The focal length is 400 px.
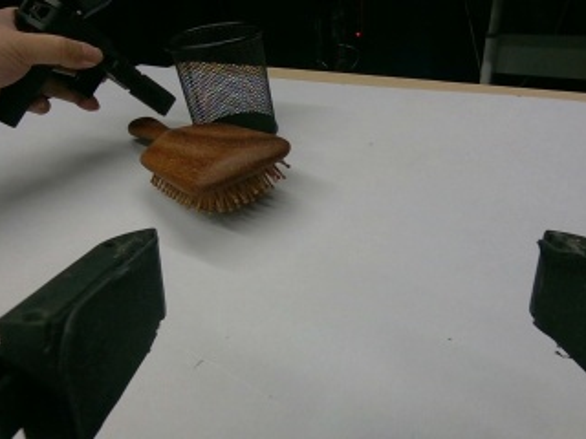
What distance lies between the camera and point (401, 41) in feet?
5.930

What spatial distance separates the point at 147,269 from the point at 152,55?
171.2cm

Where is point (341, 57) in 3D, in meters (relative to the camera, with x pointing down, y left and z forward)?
(-0.785, -0.237, 1.915)

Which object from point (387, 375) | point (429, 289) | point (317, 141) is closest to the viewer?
point (387, 375)

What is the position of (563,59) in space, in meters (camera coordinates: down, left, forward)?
(-0.578, -0.975, 1.381)

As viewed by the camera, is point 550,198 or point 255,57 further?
point 255,57

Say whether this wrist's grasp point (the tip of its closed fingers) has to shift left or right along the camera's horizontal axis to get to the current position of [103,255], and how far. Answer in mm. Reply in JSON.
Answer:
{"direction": "left", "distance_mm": 49}

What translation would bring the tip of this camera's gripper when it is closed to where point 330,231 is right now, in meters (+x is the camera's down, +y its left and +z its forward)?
(0.002, -0.011, 0.153)

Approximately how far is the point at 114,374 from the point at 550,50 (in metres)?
1.749

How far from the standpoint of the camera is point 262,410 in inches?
6.85

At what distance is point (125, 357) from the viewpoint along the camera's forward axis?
0.242 ft

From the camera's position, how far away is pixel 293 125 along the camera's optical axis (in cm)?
41.2

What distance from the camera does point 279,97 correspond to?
0.480m

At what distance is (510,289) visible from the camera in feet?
0.674

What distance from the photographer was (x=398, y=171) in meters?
0.314

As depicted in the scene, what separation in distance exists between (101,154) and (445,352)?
1.235 feet

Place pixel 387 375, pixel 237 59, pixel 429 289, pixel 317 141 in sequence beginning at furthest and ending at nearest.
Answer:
pixel 317 141 > pixel 237 59 > pixel 429 289 > pixel 387 375

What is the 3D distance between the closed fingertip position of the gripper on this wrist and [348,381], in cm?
9.5

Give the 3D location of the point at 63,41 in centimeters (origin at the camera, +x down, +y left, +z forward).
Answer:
(-14.0, 18.0, 31.8)

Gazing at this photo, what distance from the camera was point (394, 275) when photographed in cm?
22.6

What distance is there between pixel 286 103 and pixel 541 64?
4.642 feet

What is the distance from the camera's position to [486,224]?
25.0 cm

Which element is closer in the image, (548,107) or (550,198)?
(550,198)

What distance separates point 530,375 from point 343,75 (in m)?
0.502

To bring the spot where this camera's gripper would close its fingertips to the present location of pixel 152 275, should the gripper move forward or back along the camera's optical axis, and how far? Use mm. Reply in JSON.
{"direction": "back", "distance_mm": 29}

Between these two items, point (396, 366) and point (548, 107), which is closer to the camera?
point (396, 366)

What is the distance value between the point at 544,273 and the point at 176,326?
185 millimetres
